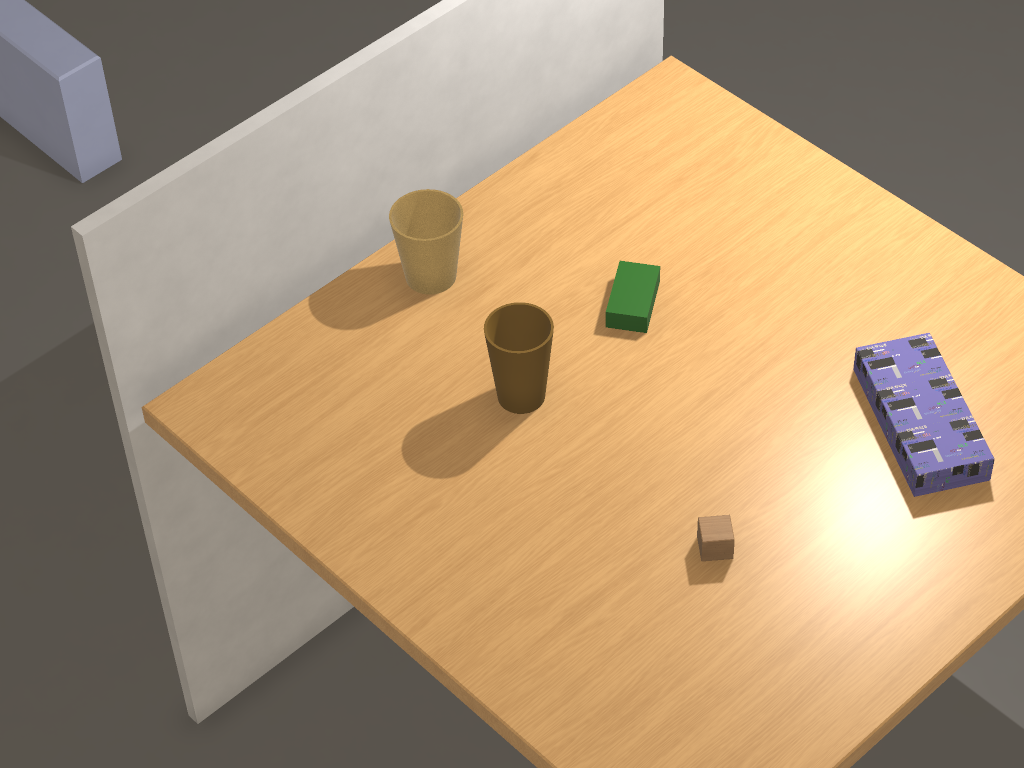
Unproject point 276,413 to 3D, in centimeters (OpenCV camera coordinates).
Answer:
(-26.1, 3.3, 250.4)

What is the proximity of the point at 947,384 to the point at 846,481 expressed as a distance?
0.524 ft

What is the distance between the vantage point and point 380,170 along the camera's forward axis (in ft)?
8.646

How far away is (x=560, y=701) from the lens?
2.238 m

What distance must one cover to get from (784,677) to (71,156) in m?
1.868

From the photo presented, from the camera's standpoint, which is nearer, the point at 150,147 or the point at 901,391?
the point at 901,391

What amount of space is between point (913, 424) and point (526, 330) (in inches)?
16.90

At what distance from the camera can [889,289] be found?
2.604m

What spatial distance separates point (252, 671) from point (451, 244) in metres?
0.771

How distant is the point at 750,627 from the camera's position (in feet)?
7.519

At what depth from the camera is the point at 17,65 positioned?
3.651m

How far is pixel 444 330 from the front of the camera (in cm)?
258.1

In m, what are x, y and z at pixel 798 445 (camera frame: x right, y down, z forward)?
(0.310, 0.067, 2.451)

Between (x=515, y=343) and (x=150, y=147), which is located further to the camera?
(x=150, y=147)

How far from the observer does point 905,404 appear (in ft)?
7.996

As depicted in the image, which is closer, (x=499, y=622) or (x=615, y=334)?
(x=499, y=622)

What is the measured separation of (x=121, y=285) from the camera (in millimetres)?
2422
